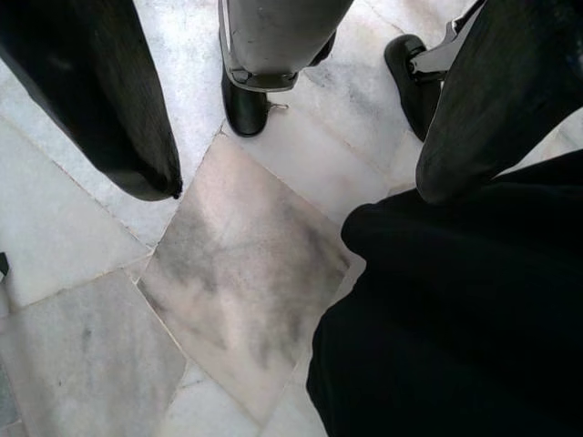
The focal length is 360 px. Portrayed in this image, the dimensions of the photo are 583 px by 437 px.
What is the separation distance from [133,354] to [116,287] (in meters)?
0.115

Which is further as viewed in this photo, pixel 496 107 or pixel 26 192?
pixel 26 192

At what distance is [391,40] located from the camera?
0.619m

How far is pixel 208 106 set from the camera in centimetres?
59.2

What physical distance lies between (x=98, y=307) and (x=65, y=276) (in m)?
0.073

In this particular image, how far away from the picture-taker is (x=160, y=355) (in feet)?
1.953

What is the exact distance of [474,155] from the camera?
0.076 m

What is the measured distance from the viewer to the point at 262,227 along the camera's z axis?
0.608 metres

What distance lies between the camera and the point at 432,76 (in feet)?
1.878

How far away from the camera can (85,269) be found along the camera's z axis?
57.7 cm

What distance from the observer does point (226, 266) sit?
0.603 metres

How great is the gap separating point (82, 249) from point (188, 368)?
0.260m

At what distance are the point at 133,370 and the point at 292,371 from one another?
0.266 metres

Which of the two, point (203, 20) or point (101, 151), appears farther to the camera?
point (203, 20)

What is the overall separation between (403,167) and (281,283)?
0.293m

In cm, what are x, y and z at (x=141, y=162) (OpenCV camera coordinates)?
(-2.9, -1.3, 7.1)

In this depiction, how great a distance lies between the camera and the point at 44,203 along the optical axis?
569 mm

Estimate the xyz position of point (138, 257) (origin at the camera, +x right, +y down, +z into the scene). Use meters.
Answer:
(-0.248, 0.051, 0.586)

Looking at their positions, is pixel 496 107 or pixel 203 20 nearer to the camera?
pixel 496 107

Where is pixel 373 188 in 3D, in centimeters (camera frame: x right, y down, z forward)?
(14.6, -6.6, 62.3)
